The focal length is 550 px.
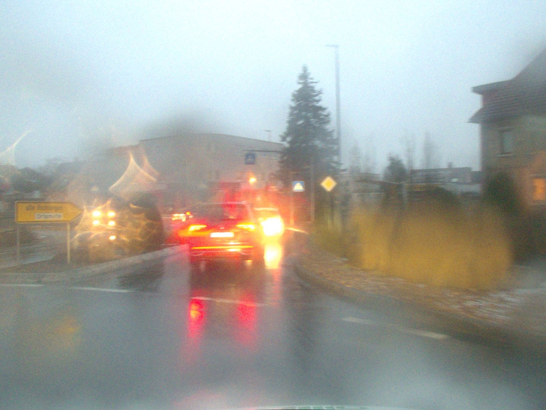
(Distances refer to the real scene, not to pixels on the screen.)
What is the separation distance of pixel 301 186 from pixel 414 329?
36317 mm

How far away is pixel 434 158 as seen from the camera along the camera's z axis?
22113 mm

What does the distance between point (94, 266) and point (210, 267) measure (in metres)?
2.98

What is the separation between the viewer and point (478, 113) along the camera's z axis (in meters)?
36.1

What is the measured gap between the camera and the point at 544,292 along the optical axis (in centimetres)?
825

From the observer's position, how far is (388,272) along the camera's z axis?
435 inches

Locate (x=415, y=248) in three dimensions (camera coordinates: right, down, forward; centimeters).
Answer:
(270, 79, 1031)

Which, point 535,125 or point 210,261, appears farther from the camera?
point 210,261

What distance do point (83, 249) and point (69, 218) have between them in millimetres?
858

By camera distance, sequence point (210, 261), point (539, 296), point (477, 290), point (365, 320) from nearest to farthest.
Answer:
1. point (365, 320)
2. point (539, 296)
3. point (477, 290)
4. point (210, 261)

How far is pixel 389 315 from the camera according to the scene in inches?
312

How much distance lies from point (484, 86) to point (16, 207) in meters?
36.5

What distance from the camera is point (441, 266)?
31.7ft

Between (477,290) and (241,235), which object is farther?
(241,235)

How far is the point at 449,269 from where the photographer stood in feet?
31.2

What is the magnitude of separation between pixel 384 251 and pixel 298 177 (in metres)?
30.4

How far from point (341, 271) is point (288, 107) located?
46.2 metres

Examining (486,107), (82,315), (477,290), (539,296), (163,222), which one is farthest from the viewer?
(486,107)

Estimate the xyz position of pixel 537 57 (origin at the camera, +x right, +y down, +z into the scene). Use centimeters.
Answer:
(451, -239, 920)

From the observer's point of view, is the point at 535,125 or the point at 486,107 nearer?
the point at 535,125

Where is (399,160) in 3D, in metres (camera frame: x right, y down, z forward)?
(5.97, -2.02, 25.77)

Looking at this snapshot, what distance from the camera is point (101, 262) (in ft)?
47.3

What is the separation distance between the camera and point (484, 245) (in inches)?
361
